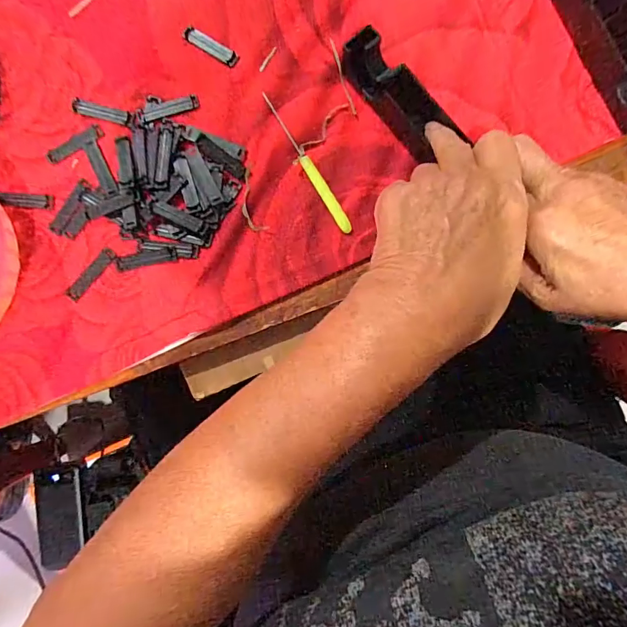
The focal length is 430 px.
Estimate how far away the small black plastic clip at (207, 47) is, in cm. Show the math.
Opposite edges: (184, 30), (237, 63)
True size ≈ 4.6 cm
Size in pixels = √((237 - 184)² + (63 - 30)²) = 62 px
Depth = focal length · true size / size in pixels = 430 · 4.6 / 62 = 31.9 cm
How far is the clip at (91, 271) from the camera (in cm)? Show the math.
Opposite edges: (113, 251), (69, 297)
True size ≈ 4.7 cm
Size in pixels = √((113 - 69)² + (297 - 251)²) = 64 px
Depth = focal length · true size / size in pixels = 430 · 4.7 / 64 = 31.6 cm
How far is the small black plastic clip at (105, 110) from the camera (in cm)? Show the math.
Opposite edges: (72, 105), (130, 120)
True size ≈ 4.5 cm
Size in pixels = √((130 - 72)² + (120 - 105)²) = 60 px
Depth = focal length · true size / size in pixels = 430 · 4.5 / 60 = 32.2 cm
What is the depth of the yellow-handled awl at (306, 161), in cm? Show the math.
Opposite edges: (262, 92), (350, 233)
True size ≈ 12.2 cm
Size in pixels = √((350 - 262)² + (233 - 92)²) = 166 px
Depth = focal length · true size / size in pixels = 430 · 12.2 / 166 = 31.6 cm
